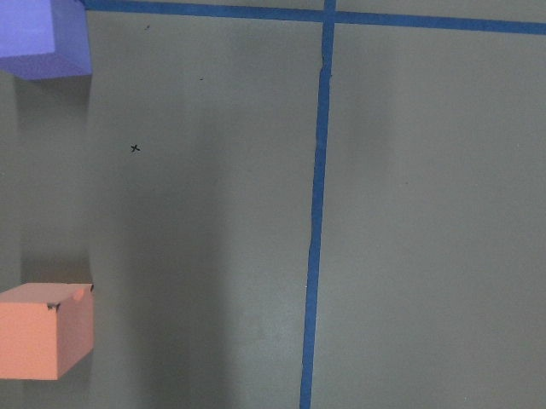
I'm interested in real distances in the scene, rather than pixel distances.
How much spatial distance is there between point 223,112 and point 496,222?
265mm

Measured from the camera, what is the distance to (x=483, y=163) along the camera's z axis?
1.159 feet

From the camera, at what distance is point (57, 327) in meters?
0.299

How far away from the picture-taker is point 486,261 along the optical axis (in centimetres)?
35.8

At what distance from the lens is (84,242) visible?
356 mm

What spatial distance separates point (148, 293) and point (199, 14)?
0.829 feet

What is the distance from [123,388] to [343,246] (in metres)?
0.241

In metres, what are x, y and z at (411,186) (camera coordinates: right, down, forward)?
(0.123, -0.015, 0.354)

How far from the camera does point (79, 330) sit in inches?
13.13

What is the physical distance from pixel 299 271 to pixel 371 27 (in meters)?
0.226

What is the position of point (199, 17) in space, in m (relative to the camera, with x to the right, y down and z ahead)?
(-0.066, -0.163, 0.346)

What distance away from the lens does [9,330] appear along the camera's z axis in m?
0.296

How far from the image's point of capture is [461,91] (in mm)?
350

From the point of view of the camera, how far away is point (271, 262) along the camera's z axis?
357mm

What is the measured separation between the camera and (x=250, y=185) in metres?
0.354

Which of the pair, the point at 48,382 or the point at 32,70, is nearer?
the point at 32,70

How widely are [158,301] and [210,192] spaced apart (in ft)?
0.360

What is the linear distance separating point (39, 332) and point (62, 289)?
47 mm

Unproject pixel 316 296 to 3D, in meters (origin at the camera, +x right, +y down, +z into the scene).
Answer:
(0.039, 0.085, 0.359)

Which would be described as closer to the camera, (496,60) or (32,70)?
(32,70)

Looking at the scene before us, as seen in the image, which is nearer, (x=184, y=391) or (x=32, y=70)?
(x=32, y=70)
